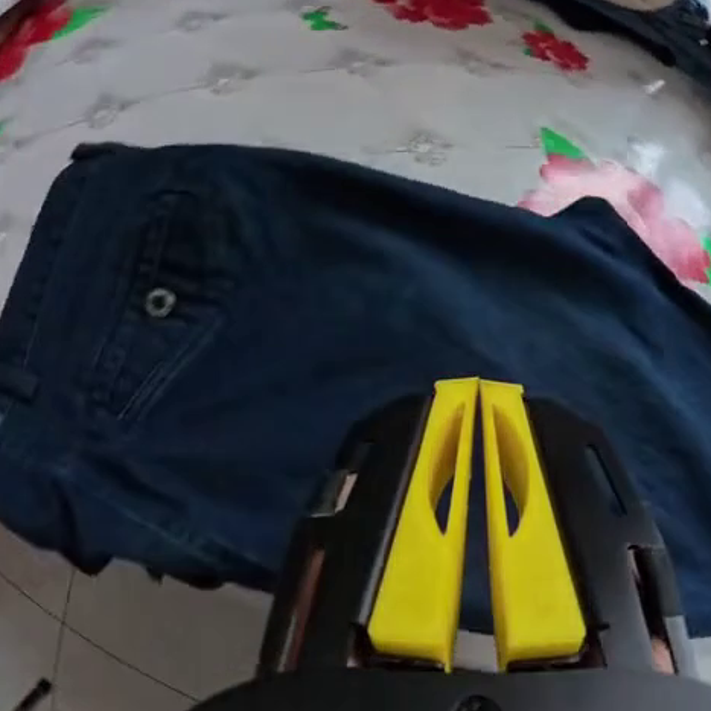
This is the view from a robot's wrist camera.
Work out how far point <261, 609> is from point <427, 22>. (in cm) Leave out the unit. 54.8
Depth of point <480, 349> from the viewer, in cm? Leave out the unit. 24.9
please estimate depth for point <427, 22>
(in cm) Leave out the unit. 38.8
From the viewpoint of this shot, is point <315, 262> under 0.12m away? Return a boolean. false
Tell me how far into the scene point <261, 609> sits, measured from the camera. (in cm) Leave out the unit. 23.4
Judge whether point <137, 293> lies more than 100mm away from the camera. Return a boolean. true
